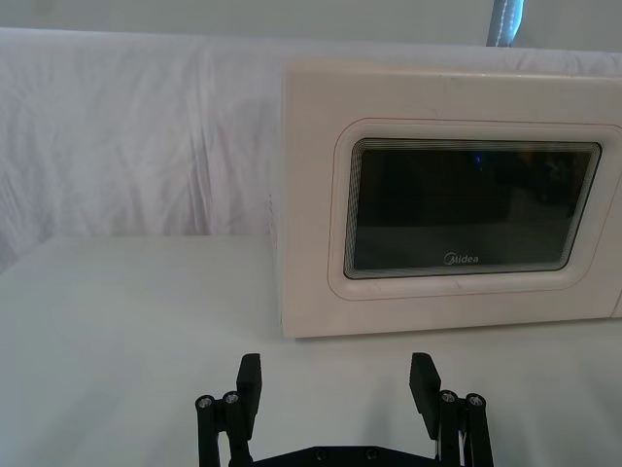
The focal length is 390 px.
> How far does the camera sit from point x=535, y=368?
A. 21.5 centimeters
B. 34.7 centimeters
B
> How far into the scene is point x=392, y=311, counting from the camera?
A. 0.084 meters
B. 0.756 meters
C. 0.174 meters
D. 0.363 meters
D
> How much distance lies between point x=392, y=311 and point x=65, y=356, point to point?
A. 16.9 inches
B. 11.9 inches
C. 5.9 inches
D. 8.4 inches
B
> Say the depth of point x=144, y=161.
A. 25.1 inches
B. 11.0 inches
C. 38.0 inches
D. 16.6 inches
A
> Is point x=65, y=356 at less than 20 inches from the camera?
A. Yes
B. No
A
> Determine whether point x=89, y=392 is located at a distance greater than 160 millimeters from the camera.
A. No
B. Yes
B
